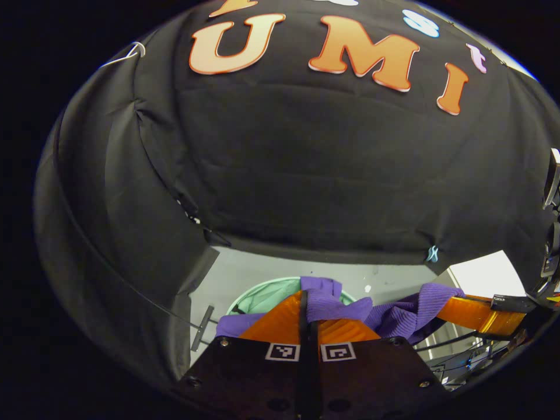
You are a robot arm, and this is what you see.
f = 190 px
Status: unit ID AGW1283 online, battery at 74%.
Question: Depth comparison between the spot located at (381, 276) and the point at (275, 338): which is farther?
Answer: The spot located at (381, 276).

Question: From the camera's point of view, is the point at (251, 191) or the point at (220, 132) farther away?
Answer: The point at (251, 191).

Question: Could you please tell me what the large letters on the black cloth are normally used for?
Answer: They are normally used to spell out words or names for display.

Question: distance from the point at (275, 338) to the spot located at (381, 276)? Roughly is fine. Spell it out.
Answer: One thousand one hundred sixty-eight millimetres.

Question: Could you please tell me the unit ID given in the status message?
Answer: The unit ID is AGW1283.

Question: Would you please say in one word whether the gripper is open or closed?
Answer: Closed

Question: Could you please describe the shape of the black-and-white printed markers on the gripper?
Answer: The printed markers are square.

